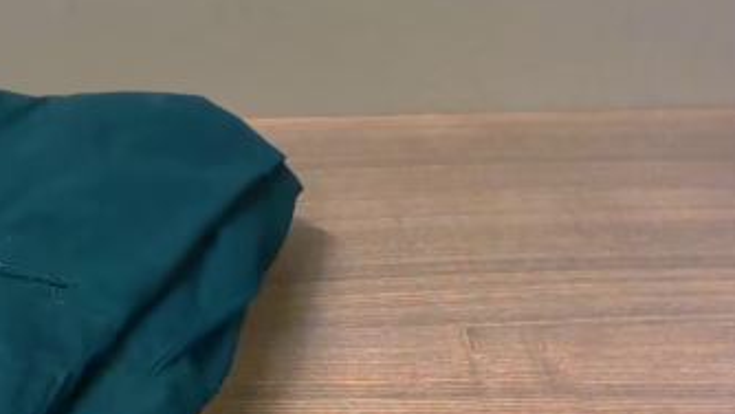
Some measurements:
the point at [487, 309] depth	40.3 cm
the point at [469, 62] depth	61.1 cm
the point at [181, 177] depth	36.6 cm
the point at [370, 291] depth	41.2 cm
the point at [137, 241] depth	32.1 cm
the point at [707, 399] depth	35.3 cm
